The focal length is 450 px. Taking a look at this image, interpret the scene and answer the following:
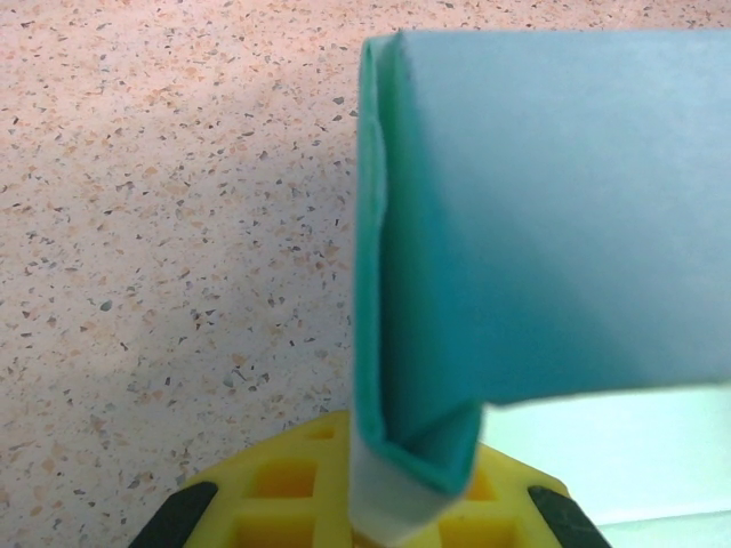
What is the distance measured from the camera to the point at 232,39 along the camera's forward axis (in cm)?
18.4

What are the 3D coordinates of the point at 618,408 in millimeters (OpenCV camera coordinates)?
(52, 28, 91)

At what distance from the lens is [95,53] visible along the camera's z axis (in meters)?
0.177

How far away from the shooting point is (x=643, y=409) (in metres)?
0.091

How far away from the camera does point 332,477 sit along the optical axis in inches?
2.58

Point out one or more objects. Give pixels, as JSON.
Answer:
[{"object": "paper box", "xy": [548, 206]}]

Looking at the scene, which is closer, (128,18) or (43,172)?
(43,172)

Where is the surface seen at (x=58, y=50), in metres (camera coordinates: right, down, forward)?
(-0.123, -0.089, 0.176)

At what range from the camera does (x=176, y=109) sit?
0.548ft

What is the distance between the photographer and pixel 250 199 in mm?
152

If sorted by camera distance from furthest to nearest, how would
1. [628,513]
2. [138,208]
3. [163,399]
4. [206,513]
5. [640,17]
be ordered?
[640,17] → [138,208] → [163,399] → [628,513] → [206,513]

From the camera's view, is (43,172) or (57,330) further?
(43,172)

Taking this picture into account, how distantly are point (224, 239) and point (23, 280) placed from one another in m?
0.062

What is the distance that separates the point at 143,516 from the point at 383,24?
0.199 meters

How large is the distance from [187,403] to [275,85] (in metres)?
0.123

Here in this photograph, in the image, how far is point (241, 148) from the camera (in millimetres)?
161

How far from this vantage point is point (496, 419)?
90mm

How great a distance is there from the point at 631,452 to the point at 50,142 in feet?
0.650
